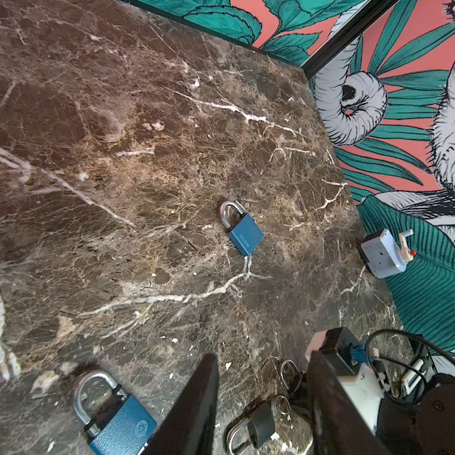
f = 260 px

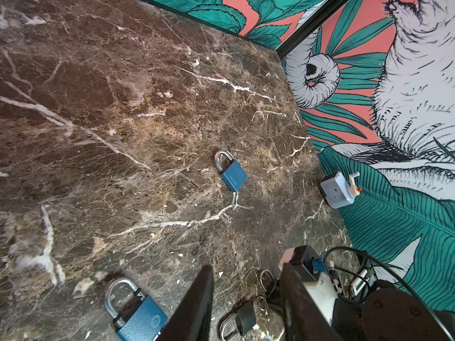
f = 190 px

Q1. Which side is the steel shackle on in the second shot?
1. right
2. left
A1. 2. left

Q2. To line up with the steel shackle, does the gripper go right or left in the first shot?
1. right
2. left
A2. 2. left

